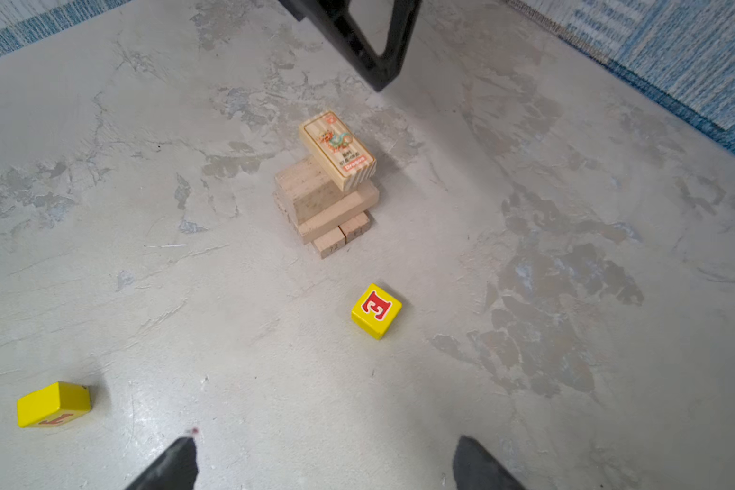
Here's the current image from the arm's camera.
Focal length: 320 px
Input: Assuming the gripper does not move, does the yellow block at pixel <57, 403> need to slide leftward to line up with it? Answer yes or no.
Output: No
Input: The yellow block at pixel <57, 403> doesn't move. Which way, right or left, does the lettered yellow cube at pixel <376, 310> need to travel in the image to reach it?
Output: Left
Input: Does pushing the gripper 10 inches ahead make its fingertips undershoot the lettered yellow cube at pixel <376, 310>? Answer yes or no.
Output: No
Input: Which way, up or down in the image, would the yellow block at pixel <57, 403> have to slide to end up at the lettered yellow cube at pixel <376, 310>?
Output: Up
